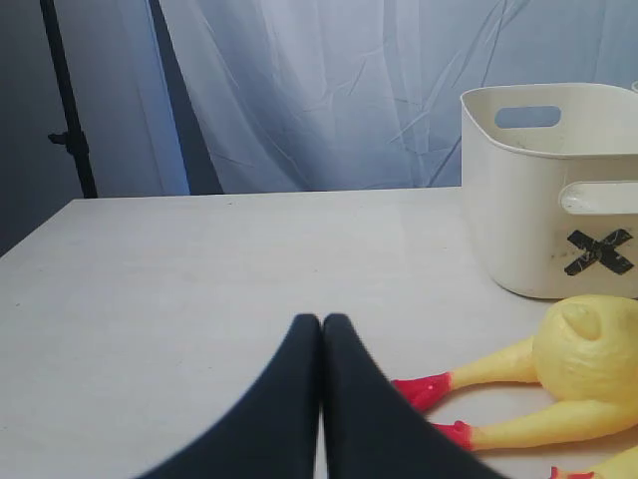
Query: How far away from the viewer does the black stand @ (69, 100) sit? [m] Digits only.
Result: 0.784
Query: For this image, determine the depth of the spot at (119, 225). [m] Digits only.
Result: 0.653
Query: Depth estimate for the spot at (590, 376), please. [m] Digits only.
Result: 0.303
